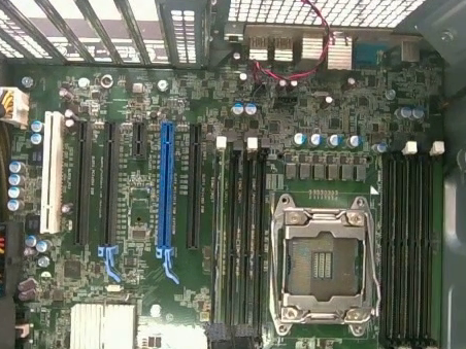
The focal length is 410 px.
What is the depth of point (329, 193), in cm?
30.7
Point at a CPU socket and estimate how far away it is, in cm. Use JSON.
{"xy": [324, 279], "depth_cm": 30.2}
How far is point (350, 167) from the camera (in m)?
0.303
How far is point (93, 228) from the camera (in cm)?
30.2
